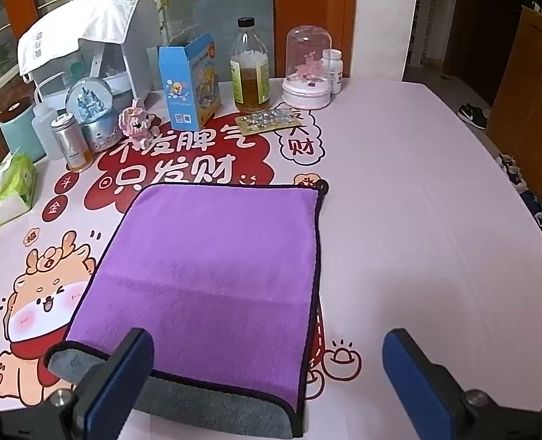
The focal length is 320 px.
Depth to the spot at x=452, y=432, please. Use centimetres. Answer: I'd estimate 5.8 centimeters.
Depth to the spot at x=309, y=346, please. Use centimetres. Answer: I'd estimate 31.5 centimeters.
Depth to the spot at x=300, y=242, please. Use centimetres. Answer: I'd estimate 40.2 centimeters.
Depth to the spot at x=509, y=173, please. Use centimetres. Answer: I'd estimate 159.3 centimeters.
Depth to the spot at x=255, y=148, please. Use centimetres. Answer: I'd estimate 54.6 centimeters.
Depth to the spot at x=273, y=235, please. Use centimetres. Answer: I'd estimate 41.1 centimeters.
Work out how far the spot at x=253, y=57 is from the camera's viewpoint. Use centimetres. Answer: 54.1 centimeters or so.
